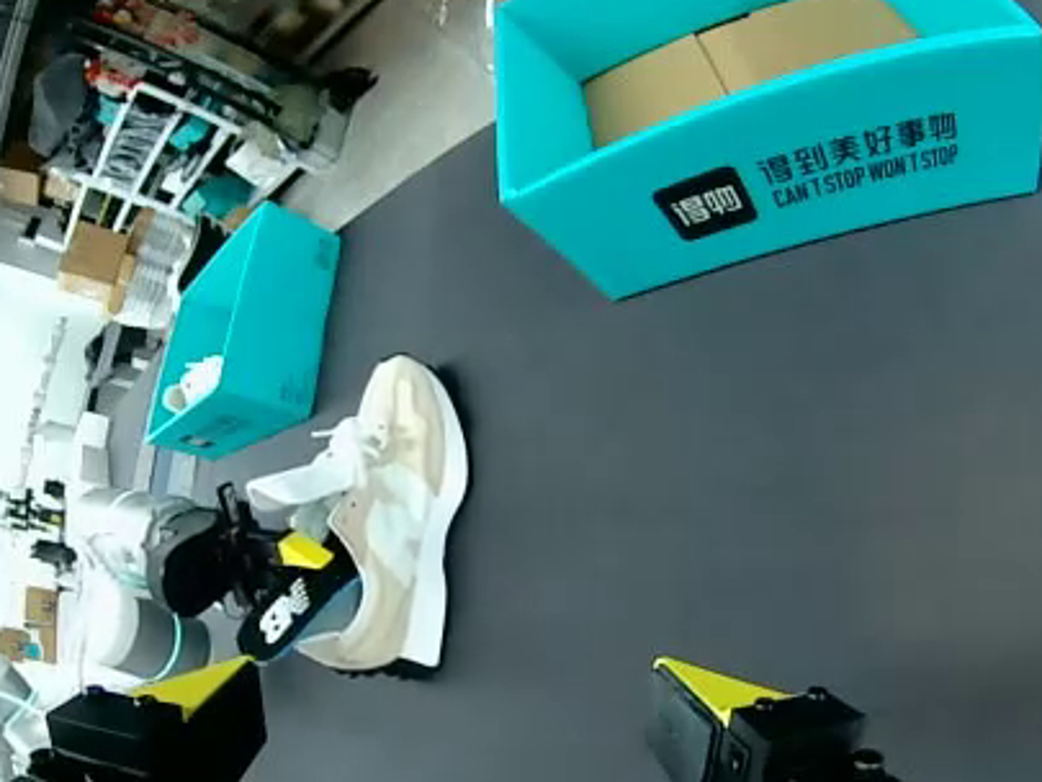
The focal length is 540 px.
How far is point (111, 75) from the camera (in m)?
2.04
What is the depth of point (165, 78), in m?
2.22
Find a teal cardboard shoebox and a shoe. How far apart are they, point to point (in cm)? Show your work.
Teal cardboard shoebox: pixel (716, 119), depth ≈ 21.4 cm
Shoe: pixel (384, 487), depth ≈ 43.4 cm
Difference in the image plane ≈ 27.6 cm
Depth difference = 43.4 − 21.4 = 22.0 cm
Total distance = √(difference in the image plane² + depth difference²) = √(27.6² + 22.0²) = 35.3 cm
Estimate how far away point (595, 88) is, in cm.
45.0
